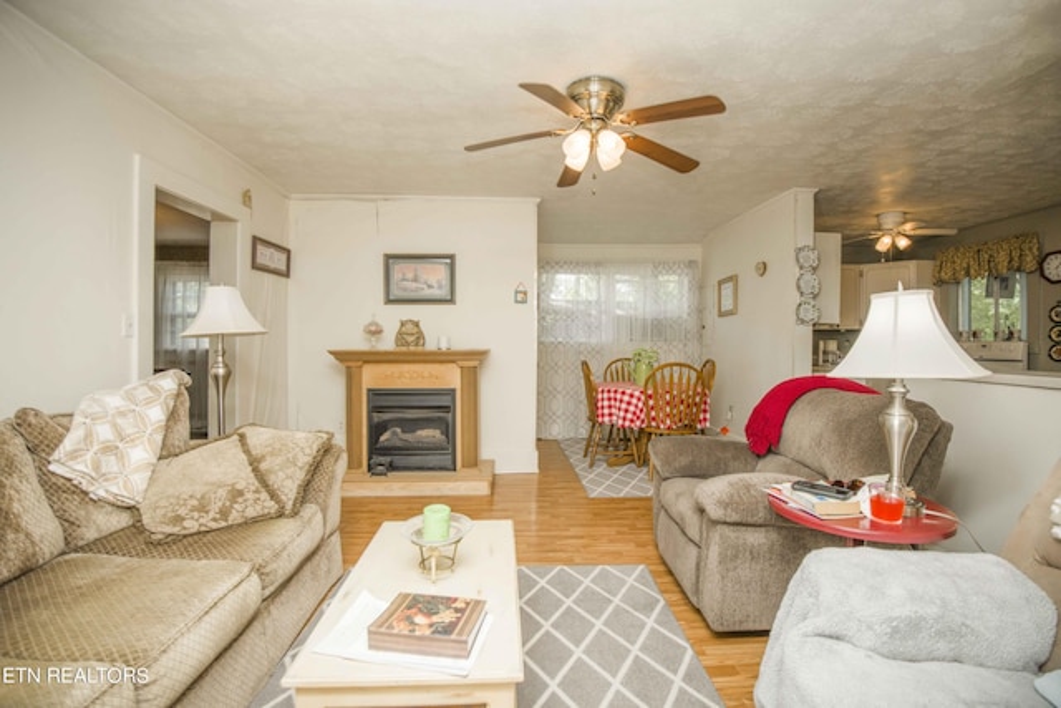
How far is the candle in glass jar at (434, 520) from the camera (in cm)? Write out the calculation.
Edges: (437, 503), (436, 541)
Physical span across the view ≈ 11.8 cm
Span in the image = sqrt((437 - 436)^2 + (541 - 503)^2) = 38 px
Focal length ≈ 480 px
Distance from the camera = focal length * physical span / span in the image = 480 * 11.8 / 38 = 149.1 cm
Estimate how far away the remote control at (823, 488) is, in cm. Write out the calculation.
Edges: (790, 485), (855, 494)
Physical span across the view ≈ 22.5 cm
Span in the image = sqrt((855 - 790)^2 + (494 - 485)^2) = 66 px
Distance from the camera = focal length * physical span / span in the image = 480 * 22.5 / 66 = 163.6 cm
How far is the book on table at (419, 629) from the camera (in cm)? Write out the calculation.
Edges: (370, 623), (478, 634)
Physical span across the view ≈ 25.6 cm
Span in the image = sqrt((478 - 370)^2 + (634 - 623)^2) = 109 px
Distance from the camera = focal length * physical span / span in the image = 480 * 25.6 / 109 = 112.7 cm
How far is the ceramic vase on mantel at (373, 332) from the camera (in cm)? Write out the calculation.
Edges: (373, 317), (373, 348)
Physical span across the view ≈ 26.5 cm
Span in the image = 348 - 317 = 31 px
Distance from the camera = focal length * physical span / span in the image = 480 * 26.5 / 31 = 410.3 cm
